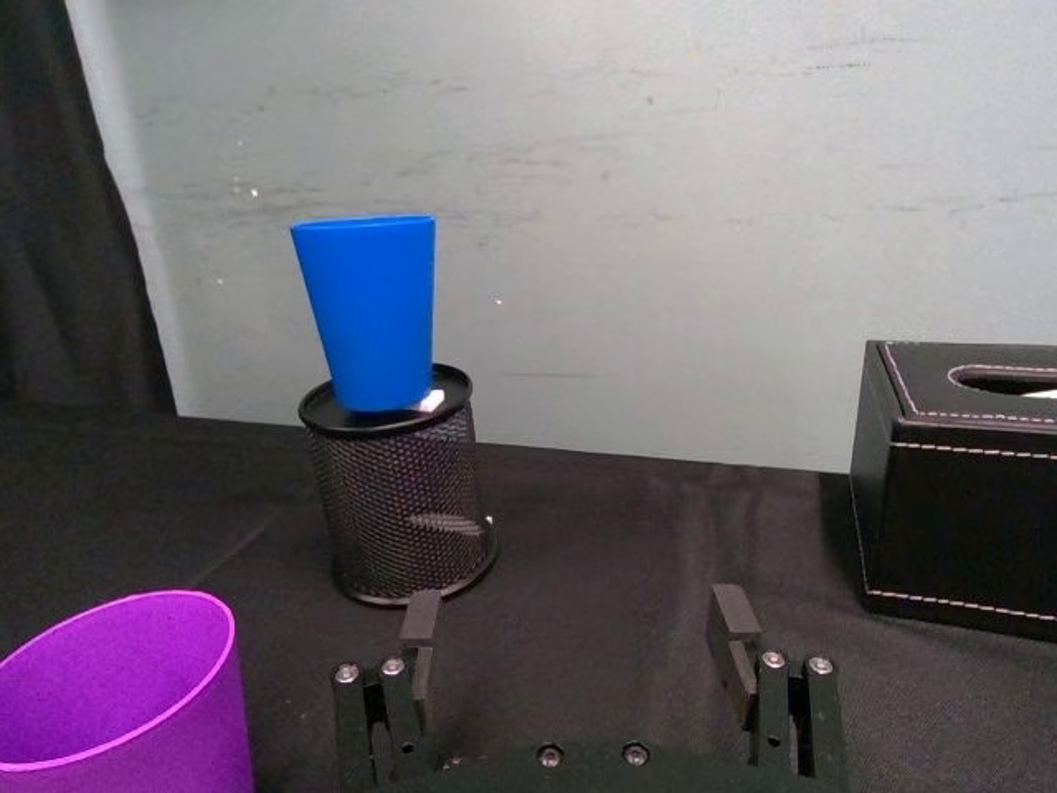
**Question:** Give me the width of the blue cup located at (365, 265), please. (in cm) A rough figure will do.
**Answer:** 5 centimeters

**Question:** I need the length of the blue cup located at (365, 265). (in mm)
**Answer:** 83 millimeters

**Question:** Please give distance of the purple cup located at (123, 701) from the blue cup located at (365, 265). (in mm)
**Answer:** 172 millimeters

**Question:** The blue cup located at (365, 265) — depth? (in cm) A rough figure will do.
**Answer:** 26 centimeters

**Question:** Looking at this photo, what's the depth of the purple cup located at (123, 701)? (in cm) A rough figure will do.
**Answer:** 21 centimeters

